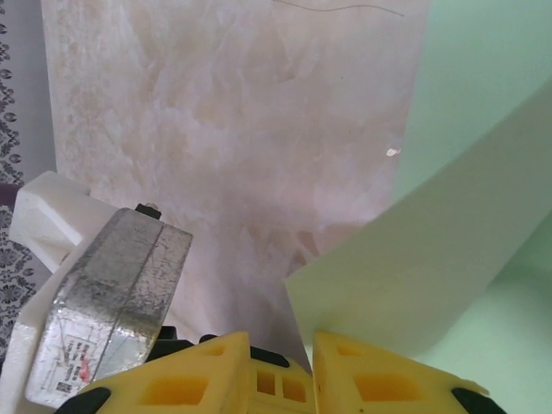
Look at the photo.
In this photo, of pixel <483, 70> and pixel <205, 108>, the one closer to the camera is pixel <483, 70>.
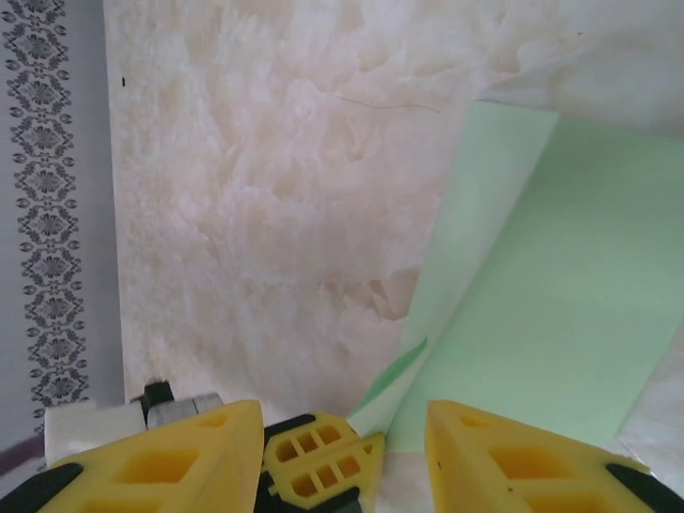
In this photo, of pixel <8, 146> and pixel <288, 248>, the one closer to the camera is pixel <288, 248>.
